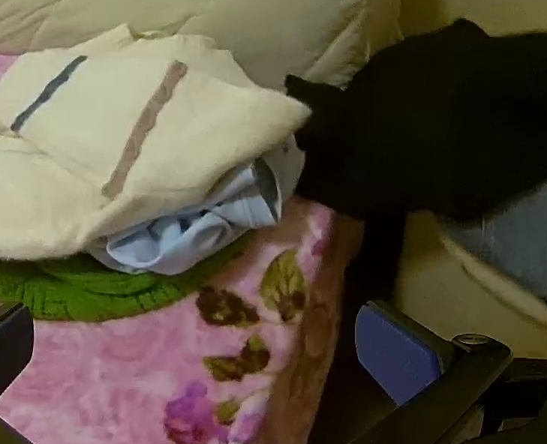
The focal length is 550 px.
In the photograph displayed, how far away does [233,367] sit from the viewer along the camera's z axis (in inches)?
20.11

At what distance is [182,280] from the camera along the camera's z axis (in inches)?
21.86

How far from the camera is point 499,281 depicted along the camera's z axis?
0.511m

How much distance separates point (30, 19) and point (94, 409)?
1.887 ft

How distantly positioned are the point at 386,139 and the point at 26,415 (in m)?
0.459

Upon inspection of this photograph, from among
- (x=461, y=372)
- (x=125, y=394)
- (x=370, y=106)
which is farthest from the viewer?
(x=370, y=106)

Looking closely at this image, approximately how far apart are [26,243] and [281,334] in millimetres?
259

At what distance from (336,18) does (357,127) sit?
0.164 m

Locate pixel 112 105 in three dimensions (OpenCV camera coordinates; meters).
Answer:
(-0.159, -0.116, 0.529)

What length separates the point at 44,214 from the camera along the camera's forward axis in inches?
19.38

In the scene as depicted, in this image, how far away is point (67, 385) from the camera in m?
0.487

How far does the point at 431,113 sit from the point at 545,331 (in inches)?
10.08

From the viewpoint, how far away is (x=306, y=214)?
2.029 ft

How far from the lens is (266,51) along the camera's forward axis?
70.9 cm

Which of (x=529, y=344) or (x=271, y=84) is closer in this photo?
(x=529, y=344)

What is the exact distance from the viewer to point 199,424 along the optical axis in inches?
18.55

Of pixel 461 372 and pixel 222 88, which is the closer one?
pixel 461 372

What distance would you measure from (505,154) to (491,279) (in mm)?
123

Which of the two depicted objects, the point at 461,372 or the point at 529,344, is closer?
the point at 461,372

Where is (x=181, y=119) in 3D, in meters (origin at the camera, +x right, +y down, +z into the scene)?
(-0.086, -0.097, 0.517)

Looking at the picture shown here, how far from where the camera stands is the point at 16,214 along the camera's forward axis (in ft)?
1.624

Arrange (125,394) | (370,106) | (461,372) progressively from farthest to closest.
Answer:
(370,106)
(125,394)
(461,372)

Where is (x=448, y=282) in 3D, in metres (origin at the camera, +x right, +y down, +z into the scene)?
(0.201, 0.071, 0.613)
